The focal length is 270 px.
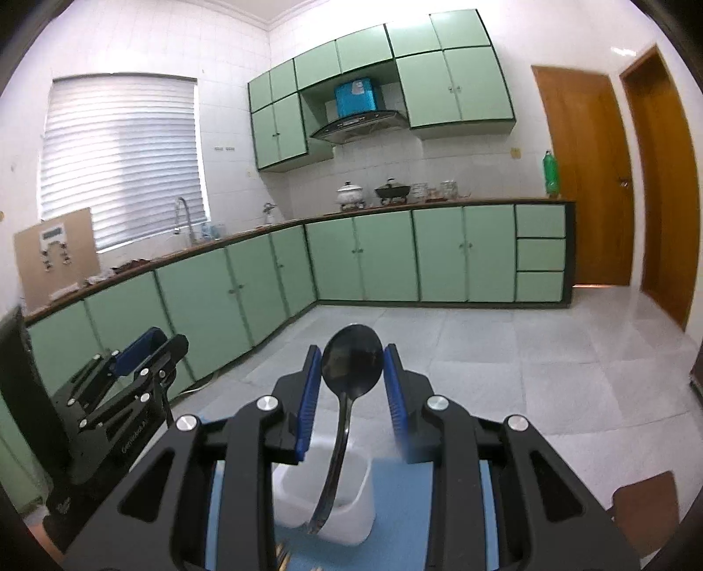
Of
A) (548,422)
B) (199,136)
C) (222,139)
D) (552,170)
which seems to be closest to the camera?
(548,422)

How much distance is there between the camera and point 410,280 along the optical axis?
2.00m

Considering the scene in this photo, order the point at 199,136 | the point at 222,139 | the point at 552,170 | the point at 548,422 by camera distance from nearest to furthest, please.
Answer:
the point at 548,422, the point at 552,170, the point at 199,136, the point at 222,139

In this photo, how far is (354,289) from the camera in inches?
88.58

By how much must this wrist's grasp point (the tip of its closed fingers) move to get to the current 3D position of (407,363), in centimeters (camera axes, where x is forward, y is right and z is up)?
(124.3, 29.0, -36.7)

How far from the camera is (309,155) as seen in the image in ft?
7.27

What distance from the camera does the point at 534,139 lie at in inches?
63.15

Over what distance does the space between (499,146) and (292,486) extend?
242.9 cm

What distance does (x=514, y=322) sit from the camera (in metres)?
1.53

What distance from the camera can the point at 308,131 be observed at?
6.834 ft

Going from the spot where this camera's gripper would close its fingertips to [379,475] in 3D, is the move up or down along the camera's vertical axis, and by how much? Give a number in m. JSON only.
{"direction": "down", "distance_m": 0.215}

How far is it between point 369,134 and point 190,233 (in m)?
1.76

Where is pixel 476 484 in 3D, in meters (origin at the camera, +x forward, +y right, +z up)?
(0.048, 0.030, -0.048)

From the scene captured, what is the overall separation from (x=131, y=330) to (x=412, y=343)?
1568 millimetres

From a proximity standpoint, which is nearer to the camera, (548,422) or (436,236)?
(548,422)

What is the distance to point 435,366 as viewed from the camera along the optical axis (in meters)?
1.30

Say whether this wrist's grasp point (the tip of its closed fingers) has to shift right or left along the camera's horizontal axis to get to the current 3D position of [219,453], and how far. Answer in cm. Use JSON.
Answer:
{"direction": "left", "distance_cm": 4.2}

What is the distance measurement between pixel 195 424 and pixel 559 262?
199.8 centimetres

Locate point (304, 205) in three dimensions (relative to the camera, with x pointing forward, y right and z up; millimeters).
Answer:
(2790, -517, 877)

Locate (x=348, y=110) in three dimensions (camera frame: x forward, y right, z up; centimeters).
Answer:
(194.6, -3.9, 149.7)

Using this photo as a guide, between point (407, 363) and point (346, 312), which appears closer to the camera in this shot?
point (407, 363)

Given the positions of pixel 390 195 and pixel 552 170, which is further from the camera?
pixel 390 195

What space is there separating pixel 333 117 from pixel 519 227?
6.475 ft

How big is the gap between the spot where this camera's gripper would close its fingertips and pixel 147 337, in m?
0.18

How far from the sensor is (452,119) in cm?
152.4

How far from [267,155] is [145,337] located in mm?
2553

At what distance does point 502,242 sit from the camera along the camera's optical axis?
159.0 centimetres
